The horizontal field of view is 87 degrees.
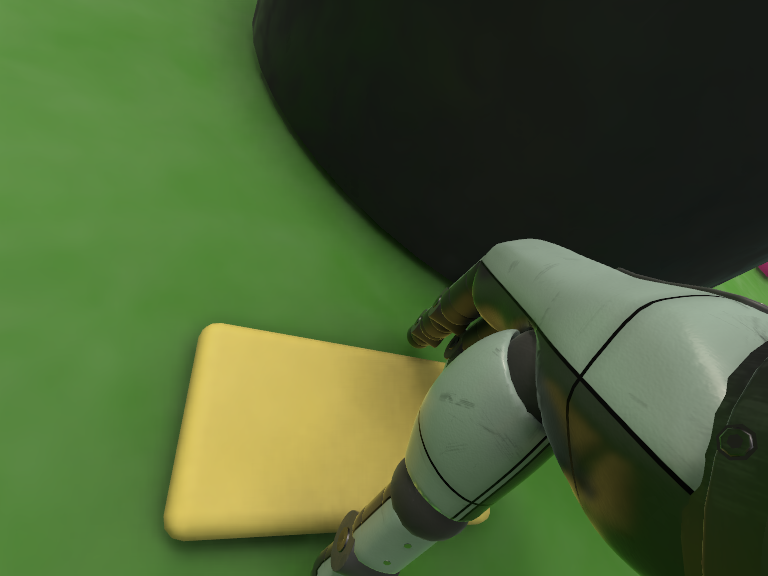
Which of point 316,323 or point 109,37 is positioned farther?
point 109,37

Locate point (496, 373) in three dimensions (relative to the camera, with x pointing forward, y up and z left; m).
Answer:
(0.085, -0.018, -0.024)

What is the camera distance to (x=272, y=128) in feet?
0.925

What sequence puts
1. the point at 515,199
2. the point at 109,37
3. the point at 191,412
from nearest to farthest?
1. the point at 191,412
2. the point at 515,199
3. the point at 109,37

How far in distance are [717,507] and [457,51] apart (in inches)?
8.15

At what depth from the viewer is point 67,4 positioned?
9.66 inches

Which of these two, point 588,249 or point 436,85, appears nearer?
point 436,85

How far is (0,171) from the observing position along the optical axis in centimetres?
17.0

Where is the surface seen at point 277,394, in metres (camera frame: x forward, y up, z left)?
(0.163, -0.043, 0.043)

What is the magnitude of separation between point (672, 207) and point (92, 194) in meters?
0.289

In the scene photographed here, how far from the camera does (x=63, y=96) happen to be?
0.207m

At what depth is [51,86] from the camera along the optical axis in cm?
20.7

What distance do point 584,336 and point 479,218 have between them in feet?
0.590

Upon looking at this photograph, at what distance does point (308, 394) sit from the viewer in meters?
0.170

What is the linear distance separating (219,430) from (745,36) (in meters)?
0.248

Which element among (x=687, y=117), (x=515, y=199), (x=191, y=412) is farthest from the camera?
(x=515, y=199)

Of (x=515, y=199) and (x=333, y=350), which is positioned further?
(x=515, y=199)

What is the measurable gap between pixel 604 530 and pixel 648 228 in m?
0.210

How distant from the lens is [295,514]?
0.470ft

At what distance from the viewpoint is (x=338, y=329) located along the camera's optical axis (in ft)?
0.708

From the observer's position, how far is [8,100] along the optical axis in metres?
0.190

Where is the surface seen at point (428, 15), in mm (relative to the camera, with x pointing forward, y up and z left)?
(196, 133, -22)

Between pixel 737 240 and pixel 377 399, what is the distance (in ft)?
0.748
